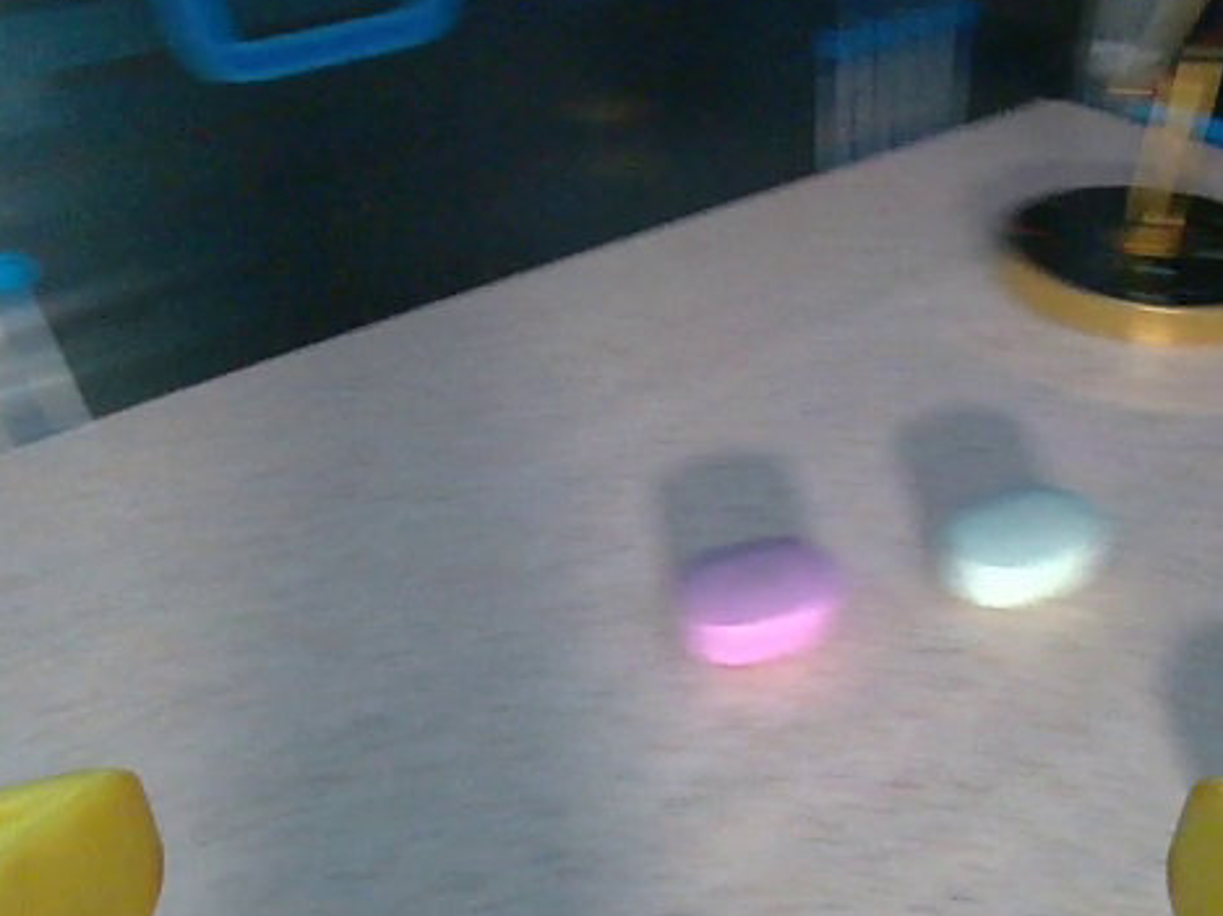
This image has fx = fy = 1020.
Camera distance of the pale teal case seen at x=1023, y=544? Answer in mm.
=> Approx. 363 millimetres.
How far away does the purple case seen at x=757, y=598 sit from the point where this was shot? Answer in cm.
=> Approx. 35.0 centimetres.
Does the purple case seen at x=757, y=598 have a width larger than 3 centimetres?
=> Yes.
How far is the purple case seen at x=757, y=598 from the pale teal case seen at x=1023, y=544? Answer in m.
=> Approx. 0.099 metres.
